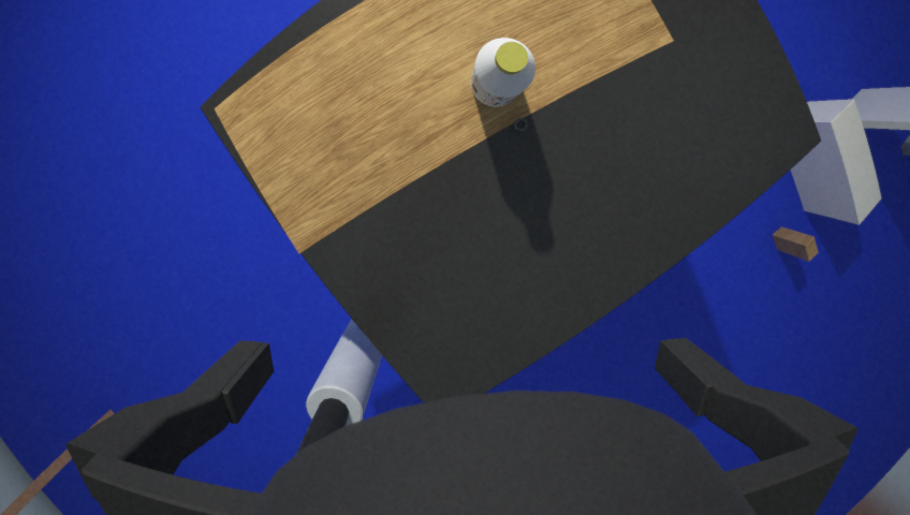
Q: lateral offset of the bottle at (502, 72) from the end effector's fingertips. A rough figure will do.
Right: 2 inches
aligned with point (469, 162) within 1.1 inches? Write 1 for yes and 0 for no.
0
Compute the distance from the fingertips to point (398, 226). A rough figure will do.
18 inches
How far am I from point (427, 252), measured at the fingertips? A rough figure will do.
18 inches
